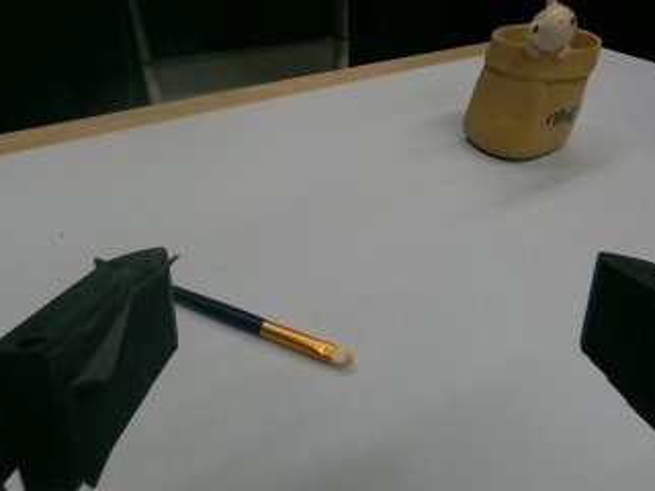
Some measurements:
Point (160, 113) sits 44.6 cm from the camera.
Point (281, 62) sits 167.8 cm from the camera.
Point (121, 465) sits 15.8 cm from the camera.
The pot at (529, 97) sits 29.7 cm from the camera.
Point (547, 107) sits 30.0 cm from the camera.
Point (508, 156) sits 32.4 cm from the camera.
